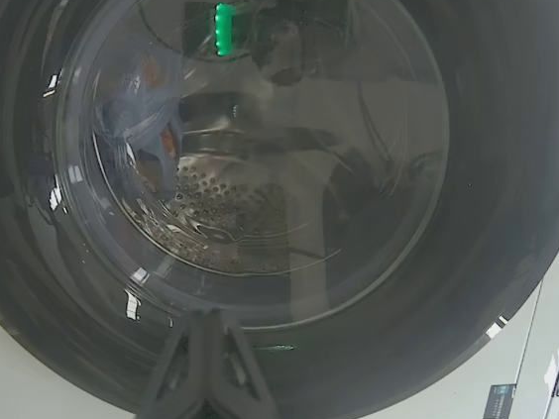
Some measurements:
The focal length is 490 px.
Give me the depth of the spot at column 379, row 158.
I'd say 39.1 cm.
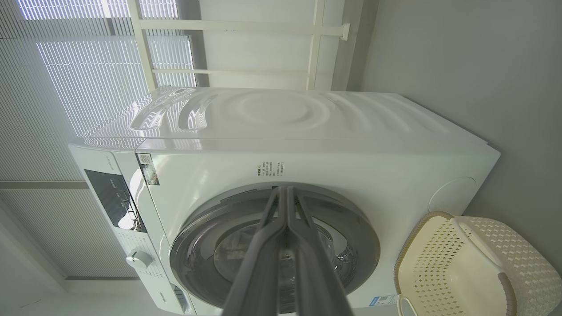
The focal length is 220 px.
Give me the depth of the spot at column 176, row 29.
I'd say 111.7 cm.
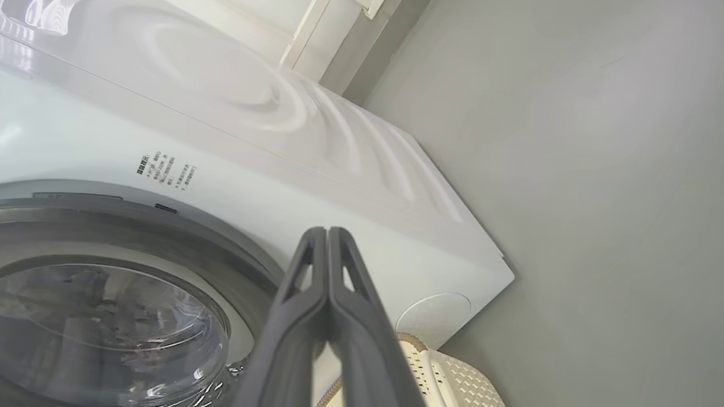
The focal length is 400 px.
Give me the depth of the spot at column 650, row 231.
I'd say 48.6 cm.
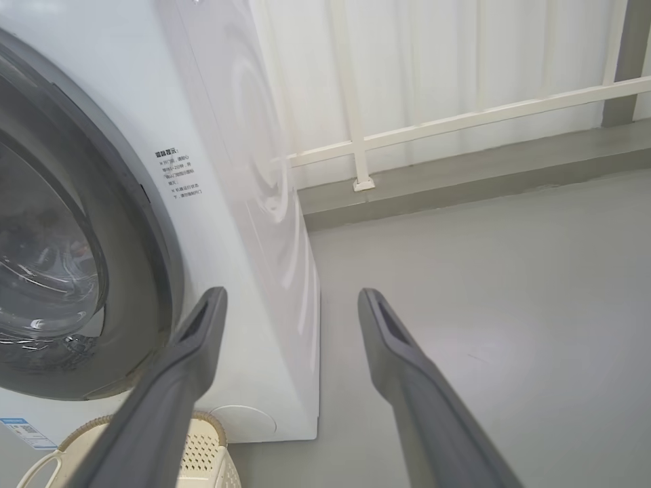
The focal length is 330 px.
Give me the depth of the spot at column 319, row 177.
I'd say 138.8 cm.
